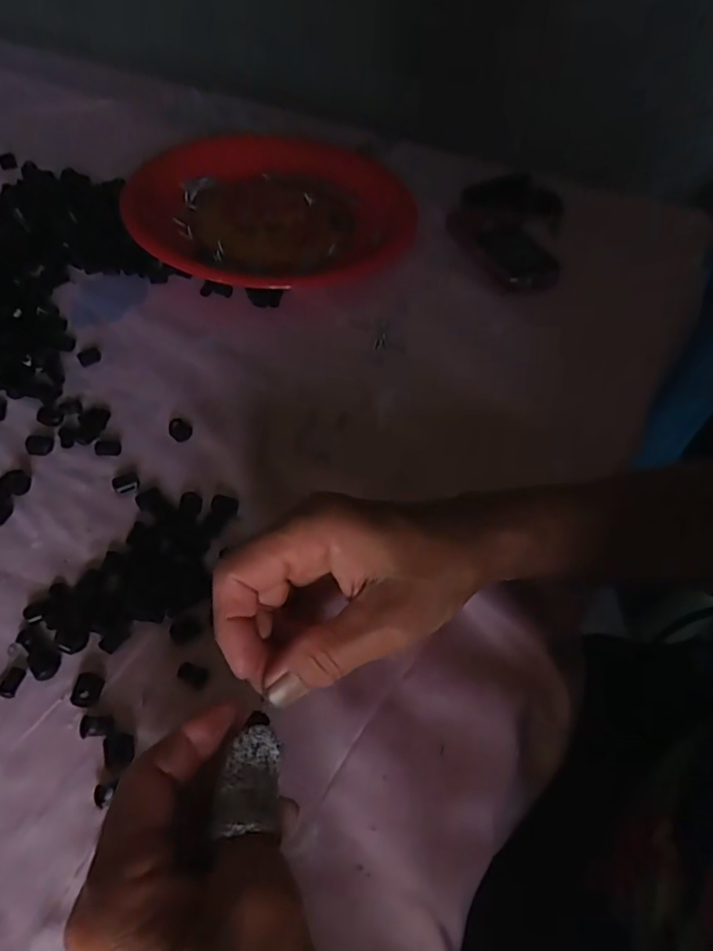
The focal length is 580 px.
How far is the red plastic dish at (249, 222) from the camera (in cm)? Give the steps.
Opposite edges: (119, 211), (416, 211)
Physical size ≈ 27.9 cm
Size in the image = 416 - 119 = 297 px
Distance from the camera = focal length × physical size / size in the image = 580 × 27.9 / 297 = 54.5 cm
